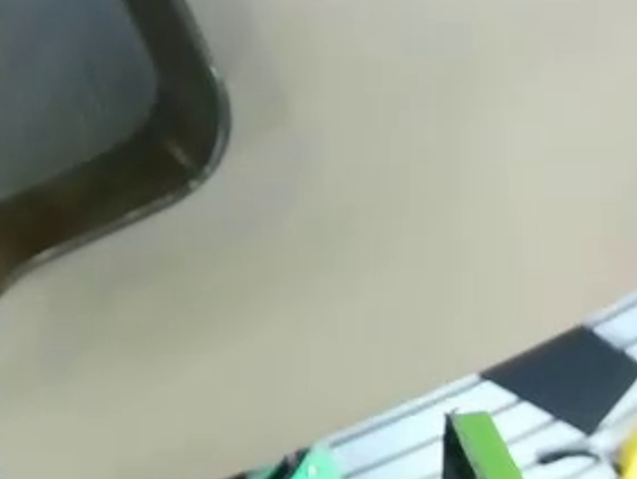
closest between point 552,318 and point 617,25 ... point 617,25
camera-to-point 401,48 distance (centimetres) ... 26.6
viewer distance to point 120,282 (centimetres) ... 28.2
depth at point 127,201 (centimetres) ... 25.2
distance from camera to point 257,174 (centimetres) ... 27.5
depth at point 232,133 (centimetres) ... 26.8
